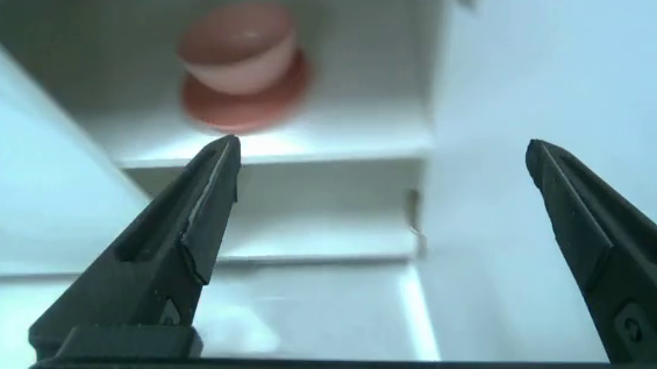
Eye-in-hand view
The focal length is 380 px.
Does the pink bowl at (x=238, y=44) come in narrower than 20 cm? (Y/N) Y
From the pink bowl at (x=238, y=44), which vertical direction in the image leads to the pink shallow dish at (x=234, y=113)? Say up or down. Down
